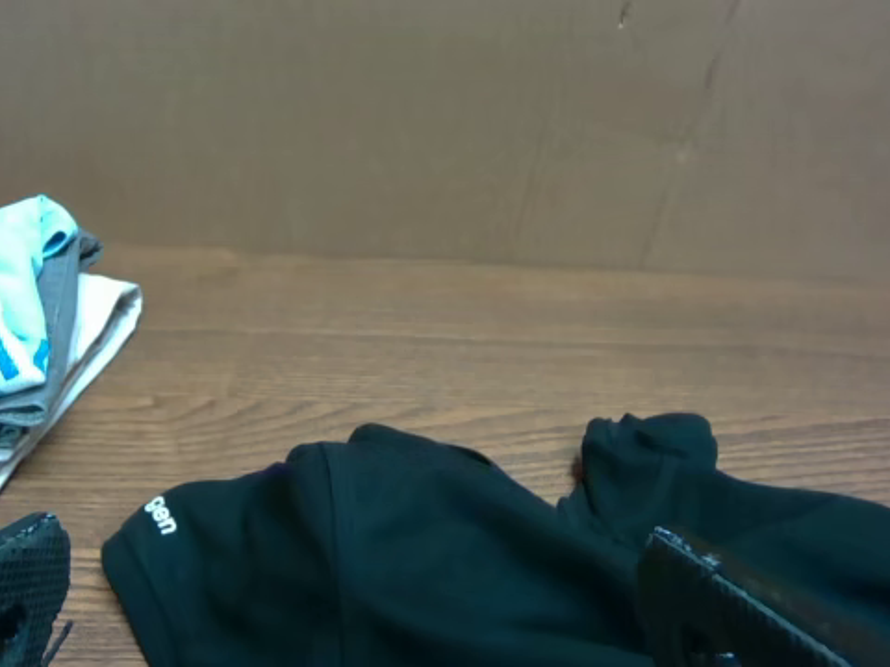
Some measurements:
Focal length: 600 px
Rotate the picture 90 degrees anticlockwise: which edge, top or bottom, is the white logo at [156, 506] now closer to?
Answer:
bottom
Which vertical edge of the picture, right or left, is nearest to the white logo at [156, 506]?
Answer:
left
